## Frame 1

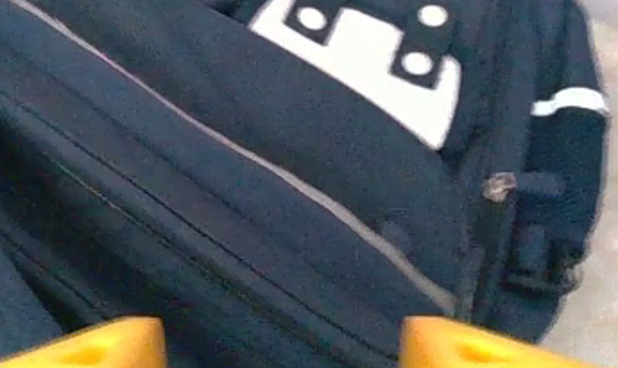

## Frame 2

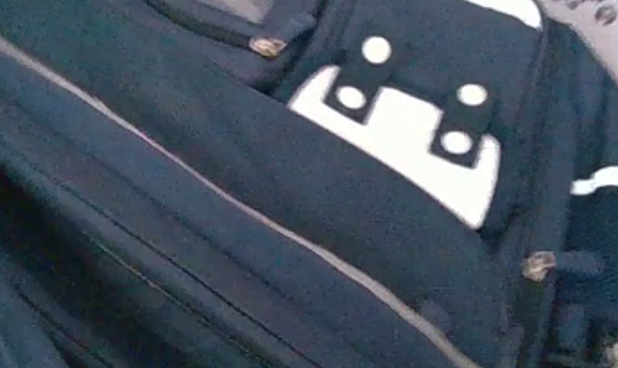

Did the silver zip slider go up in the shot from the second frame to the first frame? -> yes
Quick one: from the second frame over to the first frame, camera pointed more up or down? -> down
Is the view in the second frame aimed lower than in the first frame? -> no
